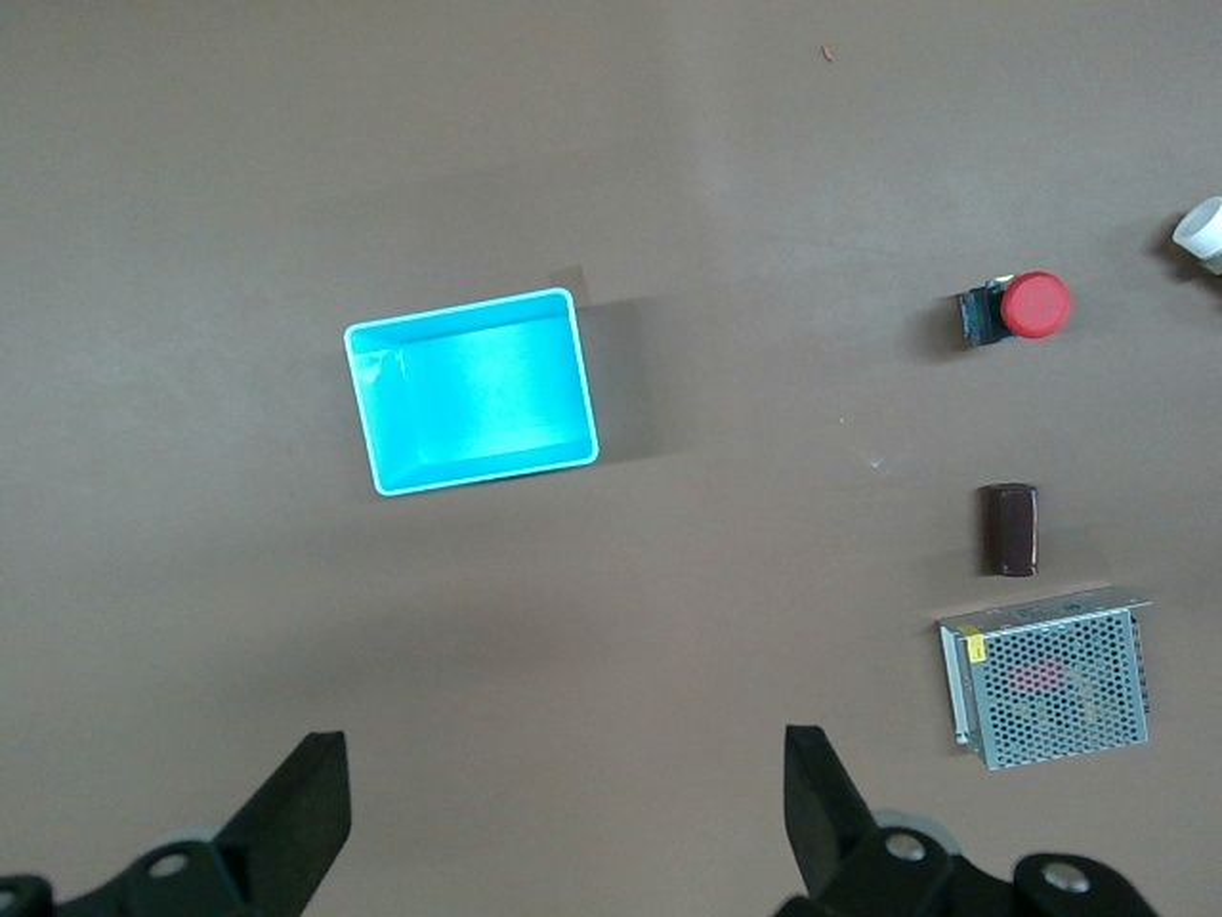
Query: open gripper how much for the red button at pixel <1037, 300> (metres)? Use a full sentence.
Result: To fit around the red button at pixel <1037, 300>, the fingers should spread 0.040 m.
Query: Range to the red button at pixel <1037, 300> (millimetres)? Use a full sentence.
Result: The red button at pixel <1037, 300> appears at a camera distance of 432 mm.
